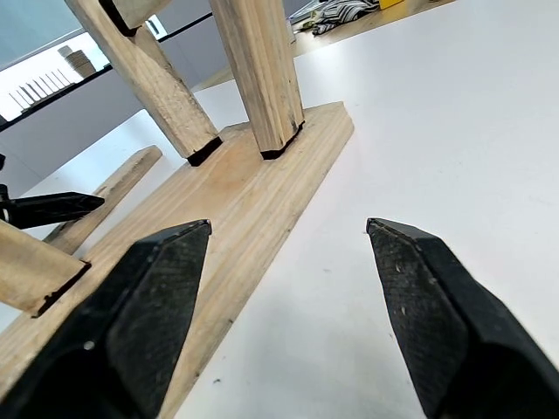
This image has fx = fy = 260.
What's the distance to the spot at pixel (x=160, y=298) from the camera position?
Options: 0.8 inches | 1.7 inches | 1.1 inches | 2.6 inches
2.6 inches
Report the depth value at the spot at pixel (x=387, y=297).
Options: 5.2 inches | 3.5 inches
3.5 inches
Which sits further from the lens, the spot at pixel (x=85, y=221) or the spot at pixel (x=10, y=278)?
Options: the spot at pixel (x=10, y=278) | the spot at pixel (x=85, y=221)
the spot at pixel (x=85, y=221)
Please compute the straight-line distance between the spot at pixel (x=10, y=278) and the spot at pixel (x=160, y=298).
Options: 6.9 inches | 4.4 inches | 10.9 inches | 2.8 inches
6.9 inches
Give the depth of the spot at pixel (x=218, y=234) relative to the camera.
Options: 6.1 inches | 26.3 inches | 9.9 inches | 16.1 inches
6.1 inches
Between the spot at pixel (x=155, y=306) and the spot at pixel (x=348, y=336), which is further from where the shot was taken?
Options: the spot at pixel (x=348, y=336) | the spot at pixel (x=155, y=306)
the spot at pixel (x=348, y=336)
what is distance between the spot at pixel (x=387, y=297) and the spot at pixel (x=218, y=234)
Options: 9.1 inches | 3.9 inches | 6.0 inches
3.9 inches
